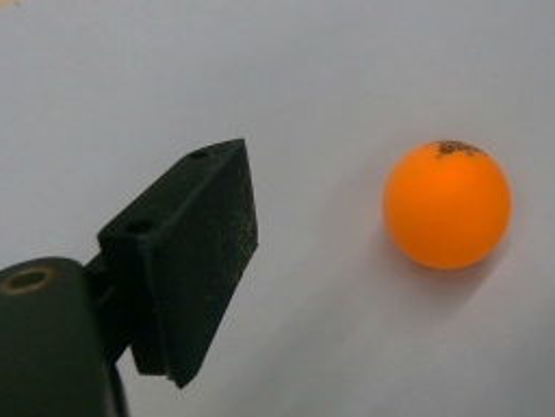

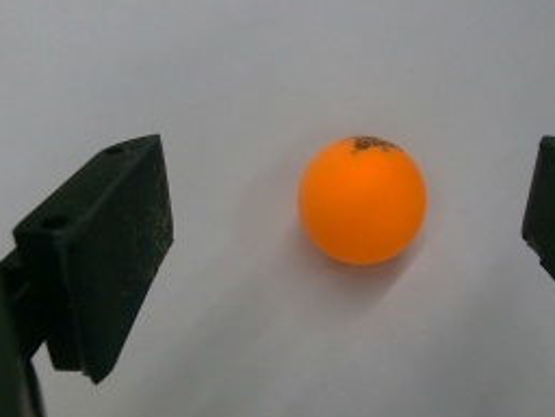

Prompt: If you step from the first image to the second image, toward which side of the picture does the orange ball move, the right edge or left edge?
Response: left edge

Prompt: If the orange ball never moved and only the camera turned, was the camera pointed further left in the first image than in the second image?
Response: yes

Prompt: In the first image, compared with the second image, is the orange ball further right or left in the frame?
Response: right

